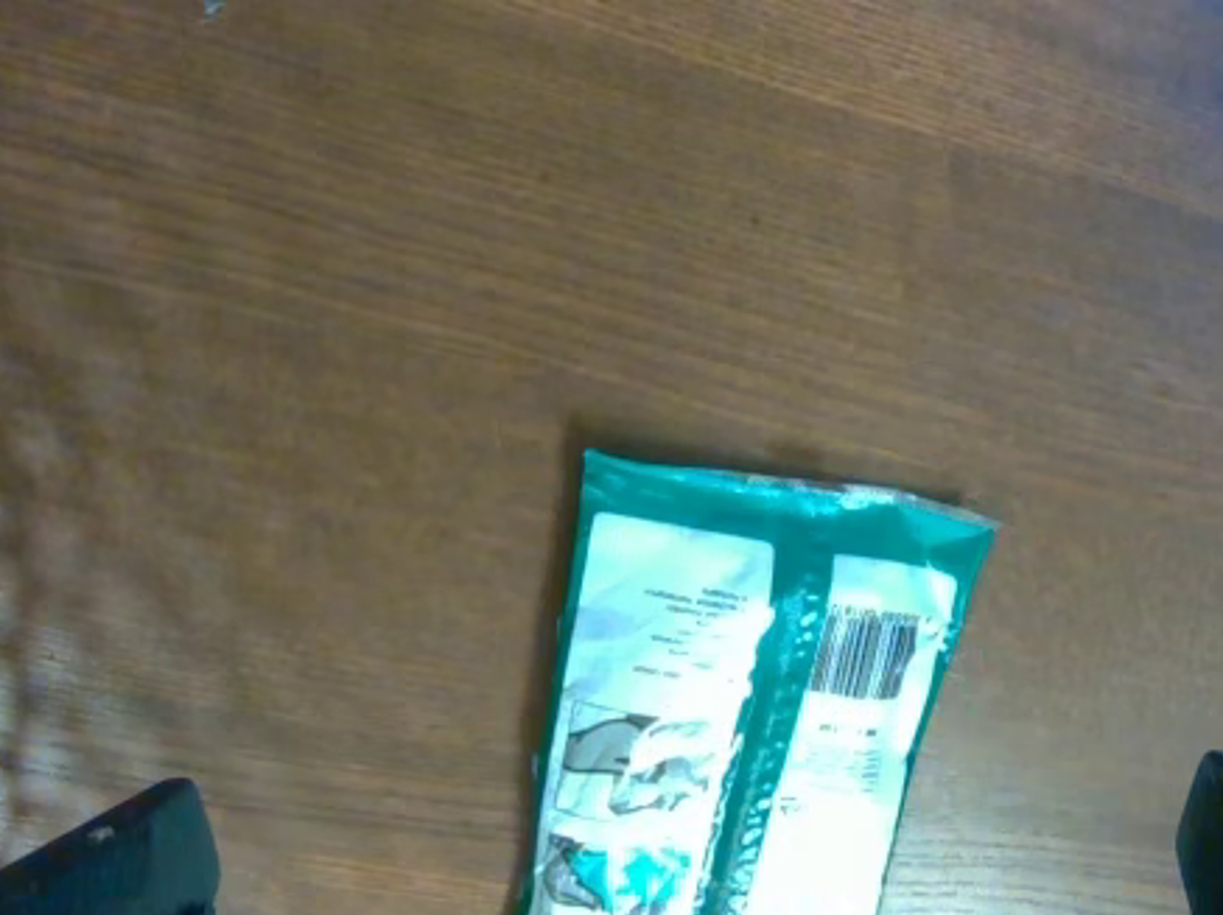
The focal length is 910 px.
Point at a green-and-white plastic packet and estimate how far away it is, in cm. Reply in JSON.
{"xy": [771, 591], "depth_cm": 29.6}
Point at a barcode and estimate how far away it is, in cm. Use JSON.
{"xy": [871, 639], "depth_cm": 30.7}
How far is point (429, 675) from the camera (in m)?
0.305
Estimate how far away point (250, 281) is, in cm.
27.7
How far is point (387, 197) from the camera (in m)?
0.278
